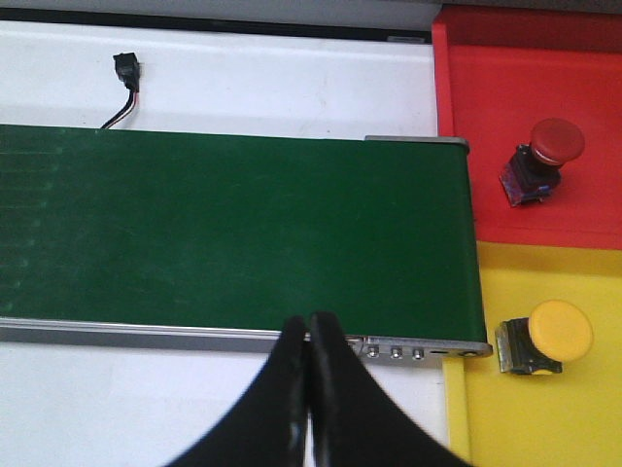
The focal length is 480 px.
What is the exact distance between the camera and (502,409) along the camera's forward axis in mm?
346

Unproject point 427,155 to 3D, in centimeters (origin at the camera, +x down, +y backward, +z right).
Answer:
(-5.0, -35.7, 8.9)

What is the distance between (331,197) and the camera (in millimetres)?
341

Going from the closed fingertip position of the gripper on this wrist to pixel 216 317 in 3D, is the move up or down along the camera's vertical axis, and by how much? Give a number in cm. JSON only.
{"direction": "down", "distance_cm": 2.9}

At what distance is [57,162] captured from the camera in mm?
351

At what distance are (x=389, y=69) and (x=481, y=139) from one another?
0.117m

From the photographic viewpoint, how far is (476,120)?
0.459 meters

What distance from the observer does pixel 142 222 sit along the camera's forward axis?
333mm

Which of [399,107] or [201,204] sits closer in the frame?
[201,204]

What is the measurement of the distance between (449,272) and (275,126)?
0.730ft

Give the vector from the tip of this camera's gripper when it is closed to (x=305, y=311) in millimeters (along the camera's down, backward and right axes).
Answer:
(25, -190, -4)

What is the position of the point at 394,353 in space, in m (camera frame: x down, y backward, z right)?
(0.084, -0.306, 0.055)

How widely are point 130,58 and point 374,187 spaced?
0.287m

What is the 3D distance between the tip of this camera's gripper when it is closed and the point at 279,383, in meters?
0.036

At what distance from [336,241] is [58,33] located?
0.392 metres

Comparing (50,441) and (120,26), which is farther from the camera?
(120,26)

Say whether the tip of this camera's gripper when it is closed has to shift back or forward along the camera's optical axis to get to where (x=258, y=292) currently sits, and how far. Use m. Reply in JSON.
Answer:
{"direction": "forward", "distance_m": 0.195}

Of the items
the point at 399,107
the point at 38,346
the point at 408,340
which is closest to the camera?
the point at 408,340

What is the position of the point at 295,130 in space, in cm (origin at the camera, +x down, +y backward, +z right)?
(-8.7, -45.3, -1.1)

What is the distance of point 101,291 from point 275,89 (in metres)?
0.260

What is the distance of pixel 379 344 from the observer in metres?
0.300

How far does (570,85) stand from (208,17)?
1.225 feet

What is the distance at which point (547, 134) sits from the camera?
358 mm

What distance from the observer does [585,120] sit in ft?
1.510

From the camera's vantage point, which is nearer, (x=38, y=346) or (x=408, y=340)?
(x=408, y=340)

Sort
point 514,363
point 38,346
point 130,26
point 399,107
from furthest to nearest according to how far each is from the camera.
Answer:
point 130,26 > point 399,107 > point 38,346 > point 514,363

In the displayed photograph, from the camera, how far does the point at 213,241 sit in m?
0.327
